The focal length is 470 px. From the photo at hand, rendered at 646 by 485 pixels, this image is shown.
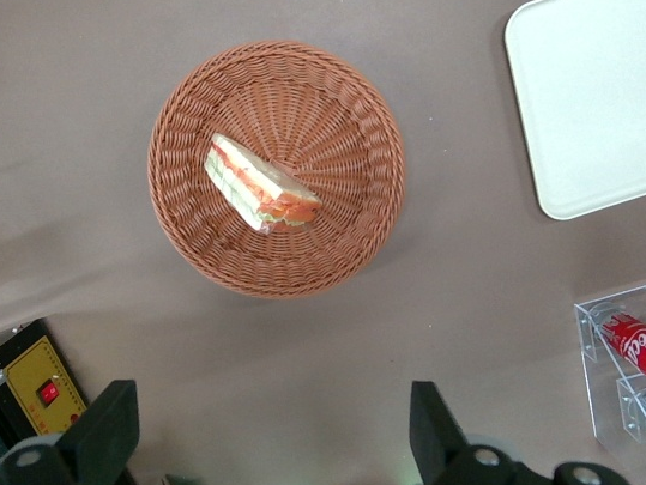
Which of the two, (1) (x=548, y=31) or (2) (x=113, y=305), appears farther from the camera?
(2) (x=113, y=305)

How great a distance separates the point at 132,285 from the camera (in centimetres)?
61.3

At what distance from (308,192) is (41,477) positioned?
1.519ft

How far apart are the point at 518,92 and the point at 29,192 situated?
61.8 centimetres

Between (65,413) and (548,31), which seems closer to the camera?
(548,31)

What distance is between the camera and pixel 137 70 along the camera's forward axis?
21.40 inches

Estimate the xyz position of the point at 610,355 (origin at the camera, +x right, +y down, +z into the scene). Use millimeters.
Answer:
(361, 142, 590)

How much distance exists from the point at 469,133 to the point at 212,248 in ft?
1.138

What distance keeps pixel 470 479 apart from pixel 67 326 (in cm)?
65.3

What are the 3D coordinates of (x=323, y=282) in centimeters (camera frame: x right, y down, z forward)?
(0.0, 4.8, 56.1)

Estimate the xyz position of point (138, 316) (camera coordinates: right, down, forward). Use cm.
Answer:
(-25.1, 10.1, 62.4)

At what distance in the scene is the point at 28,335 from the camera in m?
0.585

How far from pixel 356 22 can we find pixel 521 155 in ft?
0.850

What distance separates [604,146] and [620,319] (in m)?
0.218

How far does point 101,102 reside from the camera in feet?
1.811

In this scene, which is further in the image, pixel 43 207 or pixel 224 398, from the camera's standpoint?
pixel 224 398

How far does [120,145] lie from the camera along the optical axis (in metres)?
0.565

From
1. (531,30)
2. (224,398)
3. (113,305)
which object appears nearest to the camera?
(531,30)

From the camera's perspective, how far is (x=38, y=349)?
0.591 meters

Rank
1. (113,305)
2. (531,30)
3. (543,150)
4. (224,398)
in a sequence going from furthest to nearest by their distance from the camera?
(224,398)
(113,305)
(543,150)
(531,30)

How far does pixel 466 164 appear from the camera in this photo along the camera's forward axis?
0.583 metres

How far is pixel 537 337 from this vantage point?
2.123ft

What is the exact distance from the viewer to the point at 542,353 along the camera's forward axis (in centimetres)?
65.4
